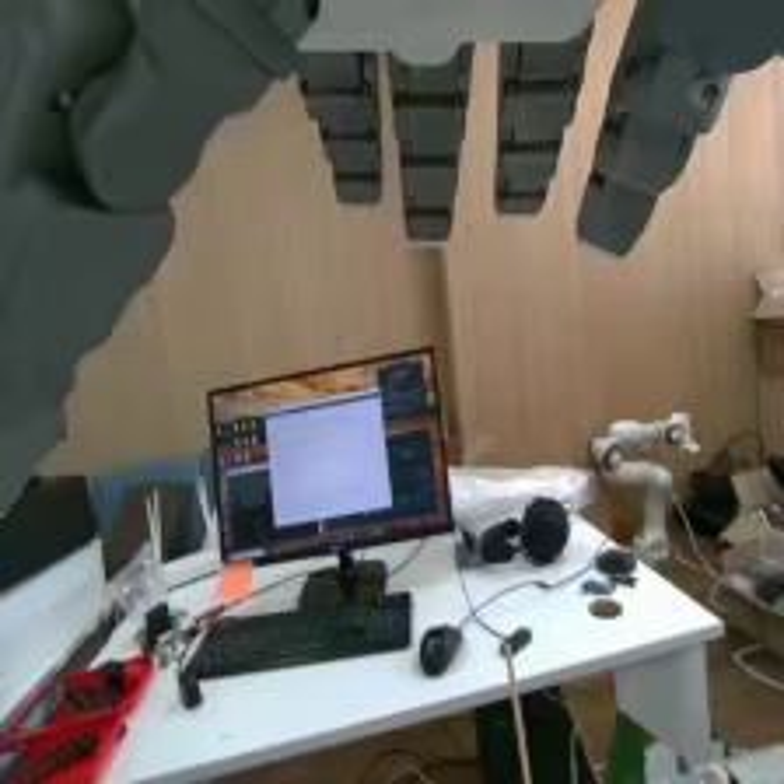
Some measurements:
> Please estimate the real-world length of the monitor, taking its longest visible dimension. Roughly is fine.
Around 511 mm, longest side.
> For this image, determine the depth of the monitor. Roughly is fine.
Estimated at 1077 mm.
